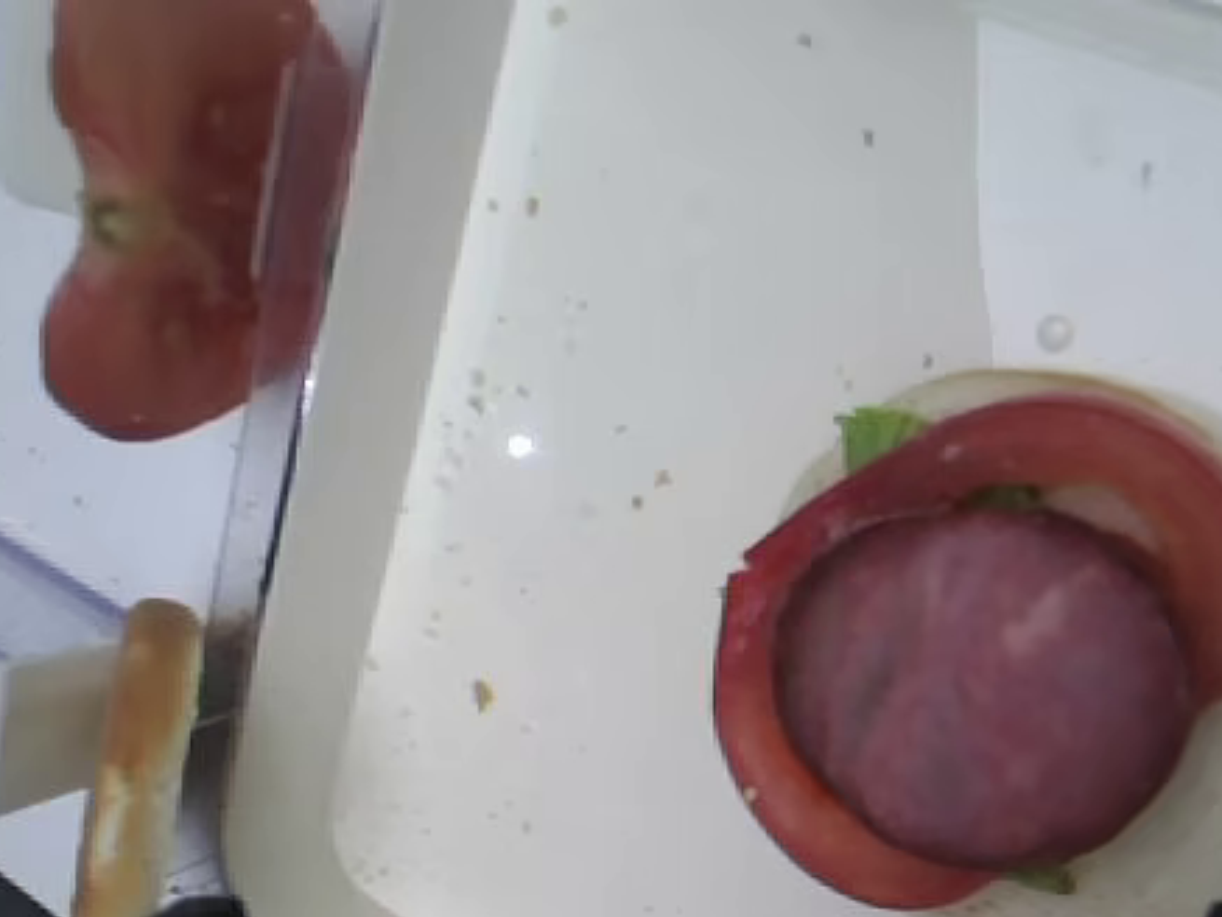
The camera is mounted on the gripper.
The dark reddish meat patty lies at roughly 0.196 metres from the camera.
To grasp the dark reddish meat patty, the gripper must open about 0.058 metres.
